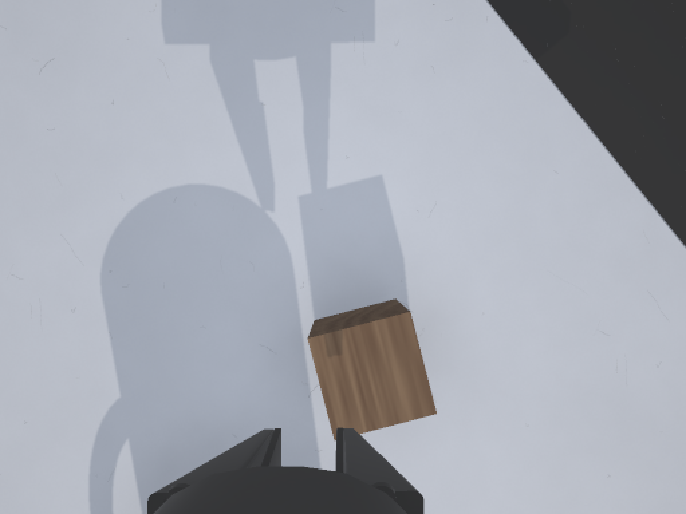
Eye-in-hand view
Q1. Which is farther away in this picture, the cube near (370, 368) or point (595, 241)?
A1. Looks like point (595, 241).

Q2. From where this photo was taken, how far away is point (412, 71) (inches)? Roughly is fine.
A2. I'd estimate 7 in.

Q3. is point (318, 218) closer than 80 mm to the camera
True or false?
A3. false

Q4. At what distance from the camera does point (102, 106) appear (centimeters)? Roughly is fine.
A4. It's roughly 18 cm from the lens.

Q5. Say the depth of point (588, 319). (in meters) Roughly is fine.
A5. Somewhere near 0.18 m.

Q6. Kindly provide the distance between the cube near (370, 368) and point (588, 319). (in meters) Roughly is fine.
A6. It comes to 0.11 m.

